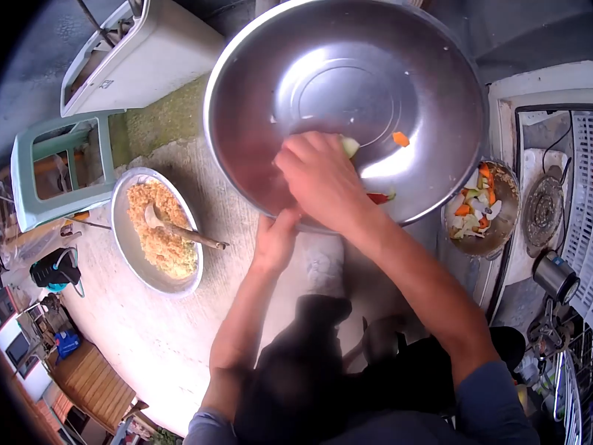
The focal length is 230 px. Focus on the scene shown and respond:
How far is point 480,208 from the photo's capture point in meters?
0.285

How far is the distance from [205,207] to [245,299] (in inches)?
14.31

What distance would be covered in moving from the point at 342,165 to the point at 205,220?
1.530 ft

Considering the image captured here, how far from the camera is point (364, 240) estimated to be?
0.245 metres

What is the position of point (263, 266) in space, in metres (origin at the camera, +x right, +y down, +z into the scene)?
(-0.045, 0.057, 0.296)

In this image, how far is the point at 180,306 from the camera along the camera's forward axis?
76.3 cm

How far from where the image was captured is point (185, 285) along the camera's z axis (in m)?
0.586

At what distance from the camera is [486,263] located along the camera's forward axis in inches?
14.54

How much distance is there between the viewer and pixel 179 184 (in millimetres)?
587

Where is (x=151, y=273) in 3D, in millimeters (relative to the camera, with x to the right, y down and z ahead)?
(-482, 164, 631)

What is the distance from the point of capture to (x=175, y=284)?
0.617m

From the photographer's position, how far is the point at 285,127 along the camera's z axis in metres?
0.285

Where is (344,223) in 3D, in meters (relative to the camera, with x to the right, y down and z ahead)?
(0.054, 0.001, 0.253)

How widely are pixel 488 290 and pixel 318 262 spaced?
0.428 m

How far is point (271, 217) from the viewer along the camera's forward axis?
0.293 m
